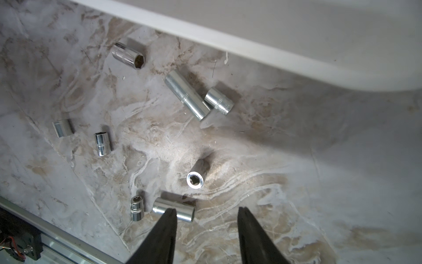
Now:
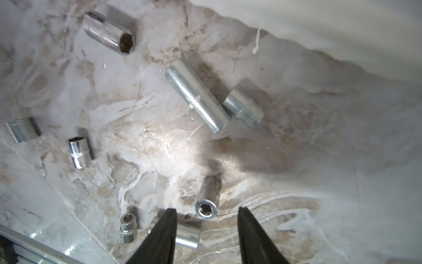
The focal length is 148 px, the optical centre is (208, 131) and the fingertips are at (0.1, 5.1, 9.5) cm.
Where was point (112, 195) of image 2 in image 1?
[125, 181]
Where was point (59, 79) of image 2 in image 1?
[91, 90]
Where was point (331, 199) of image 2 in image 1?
[296, 174]
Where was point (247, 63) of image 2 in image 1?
[221, 70]
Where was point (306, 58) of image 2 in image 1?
[261, 65]
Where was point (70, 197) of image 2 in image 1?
[92, 185]
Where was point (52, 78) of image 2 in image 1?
[87, 89]
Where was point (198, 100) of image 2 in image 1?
[186, 97]
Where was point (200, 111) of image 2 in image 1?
[188, 105]
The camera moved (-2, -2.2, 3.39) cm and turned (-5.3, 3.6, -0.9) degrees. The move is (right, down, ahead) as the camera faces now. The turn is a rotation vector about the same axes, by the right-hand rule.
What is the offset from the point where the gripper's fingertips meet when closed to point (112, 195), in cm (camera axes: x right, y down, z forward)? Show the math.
Same point in image 1: (125, 181)
Lens distortion: small
Without the rotation = (125, 181) rotated by (5.3, -3.6, 0.9) degrees = (114, 166)
Shift in y = 166 - 195 = -29 px
Pixels from centre = 166 - 131 = 35 px
Depth = (focal length * move down - pixels from centre * move ahead) / shift = (148 * (-2.2) - 35 * 3.39) / (-29) = (-325.6 - 118.65) / (-29) = -444.25 / (-29) = 15.3 cm
Right of the camera ~ -9.9 cm
Down from the camera ~ 6.2 cm
Offset = (right, down, depth) - fingertips = (-9.9, 6.2, 15.3) - (0.1, 5.1, 9.5) = (-10.0, 1.1, 5.8) cm
Would the fingertips close on that exact spot? no
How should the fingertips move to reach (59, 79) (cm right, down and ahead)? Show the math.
Same point in image 1: (91, 90)
Lens distortion: small
Without the rotation = (91, 90) rotated by (5.3, -3.6, 0.9) degrees = (72, 70)
Shift in x = 72 - 59 = 13 px
Pixels from centre = 72 - 208 = -136 px
Depth = (focal length * move right - pixels from centre * move ahead) / shift = (148 * (-2) - (-136) * 3.39) / 13 = (-296 - (-461.04)) / 13 = 165.04 / 13 = 12.7 cm
Right of the camera ~ -12.8 cm
Down from the camera ~ -4.1 cm
Offset = (right, down, depth) - fingertips = (-12.8, -4.1, 12.7) - (0.1, 5.1, 9.5) = (-12.9, -9.2, 3.2) cm
Would the fingertips close on that exact spot? no
